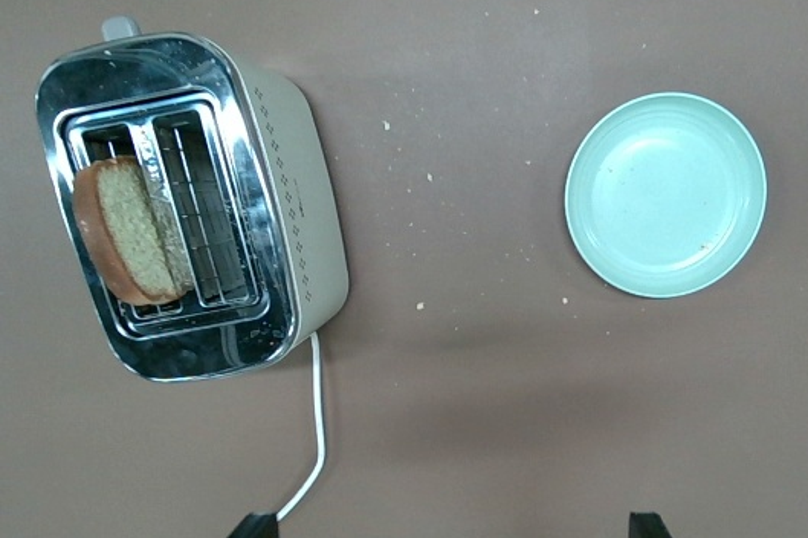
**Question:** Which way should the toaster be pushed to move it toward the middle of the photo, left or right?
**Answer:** Right

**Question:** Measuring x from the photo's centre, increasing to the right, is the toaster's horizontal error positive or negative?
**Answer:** Negative

